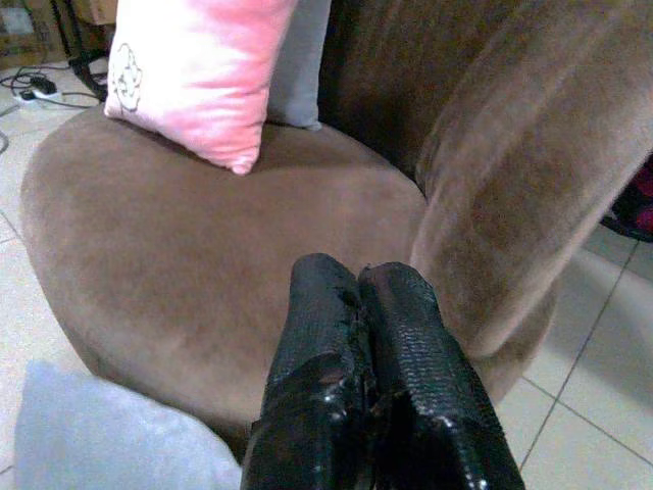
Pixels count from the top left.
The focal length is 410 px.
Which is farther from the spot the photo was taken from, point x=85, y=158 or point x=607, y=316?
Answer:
Point x=607, y=316.
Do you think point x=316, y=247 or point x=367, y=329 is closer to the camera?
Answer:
Point x=367, y=329.
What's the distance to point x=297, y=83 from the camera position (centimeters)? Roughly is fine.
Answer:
Roughly 66 cm.
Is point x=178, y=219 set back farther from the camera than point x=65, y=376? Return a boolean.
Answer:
True
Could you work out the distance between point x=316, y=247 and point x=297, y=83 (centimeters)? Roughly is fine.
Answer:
Roughly 33 cm.
